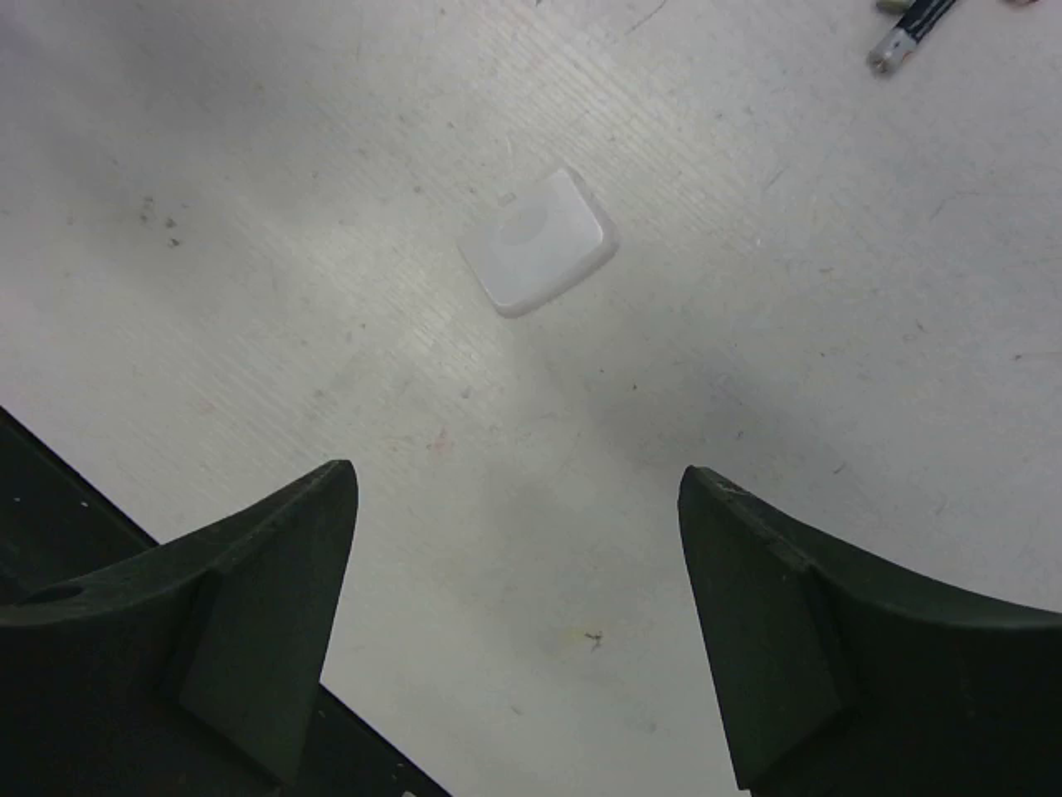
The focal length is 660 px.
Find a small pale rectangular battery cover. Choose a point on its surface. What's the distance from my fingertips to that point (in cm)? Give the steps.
Where the fingertips would meet: pixel (514, 478), depth ≈ 14.9 cm
Small pale rectangular battery cover: pixel (551, 236), depth ≈ 23.4 cm
Forward = object depth - fingertip depth = 23.4 - 14.9 = 8.5 cm
Right of the fingertips ≈ 1.2 cm
Down from the fingertips ≈ -7.6 cm
Distance = √(forward² + right² + down²) = √(8.5² + 1.2² + (-7.6)²) = 11.5 cm
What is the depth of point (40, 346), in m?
0.276
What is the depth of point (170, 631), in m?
0.072
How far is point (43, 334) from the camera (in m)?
0.275
